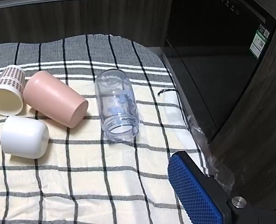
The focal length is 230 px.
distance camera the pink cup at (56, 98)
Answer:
14.6 in
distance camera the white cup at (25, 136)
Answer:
12.4 in
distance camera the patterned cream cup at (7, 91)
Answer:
14.0 in
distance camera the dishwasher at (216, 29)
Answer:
28.2 in
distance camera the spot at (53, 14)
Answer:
36.6 in
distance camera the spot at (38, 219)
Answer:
11.5 in
